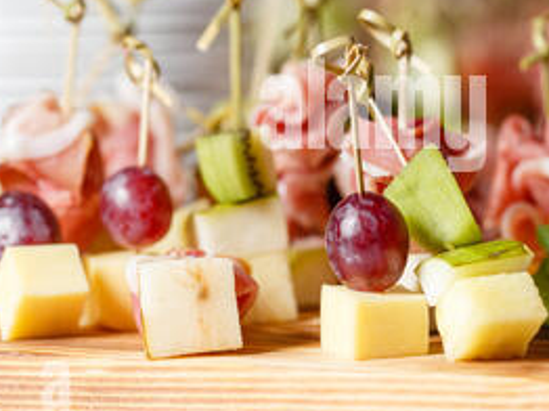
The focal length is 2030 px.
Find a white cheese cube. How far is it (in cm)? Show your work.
Pixel: (185, 305)
Endpoints: (128, 267), (242, 344)
Size in pixels = sqrt((242 - 128)^2 + (344 - 267)^2) = 138 px
Real size ≈ 2.9 cm
Depth = focal length * real size / size in pixels = 2030 * 2.9 / 138 = 42.7 cm
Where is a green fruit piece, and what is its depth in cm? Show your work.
Pixel: (470, 265)
Endpoints: (420, 279), (529, 250)
Size in pixels = sqrt((529 - 420)^2 + (279 - 250)^2) = 113 px
Real size ≈ 2.3 cm
Depth = focal length * real size / size in pixels = 2030 * 2.3 / 113 = 41.3 cm
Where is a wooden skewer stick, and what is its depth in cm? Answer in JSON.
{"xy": [233, 17], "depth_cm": 47.5}
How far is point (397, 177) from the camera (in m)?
0.436
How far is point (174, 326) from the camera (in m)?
0.423
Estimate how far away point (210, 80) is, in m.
0.568
